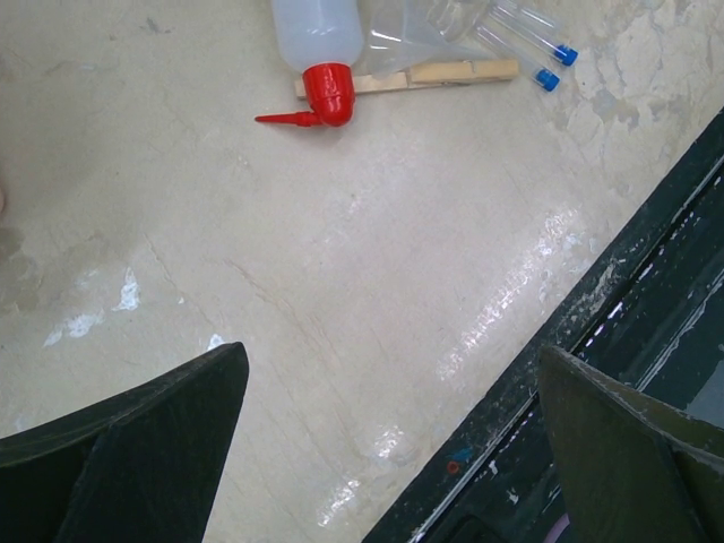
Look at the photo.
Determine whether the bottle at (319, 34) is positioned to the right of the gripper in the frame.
nope
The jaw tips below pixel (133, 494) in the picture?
Nope.
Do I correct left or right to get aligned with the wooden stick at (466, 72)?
Should be right.
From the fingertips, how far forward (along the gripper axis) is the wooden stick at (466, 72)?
About 28.8 centimeters, forward only.
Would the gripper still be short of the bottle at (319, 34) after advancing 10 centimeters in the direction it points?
yep
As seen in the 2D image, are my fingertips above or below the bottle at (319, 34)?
In the 2D image, the fingertips are below the bottle at (319, 34).
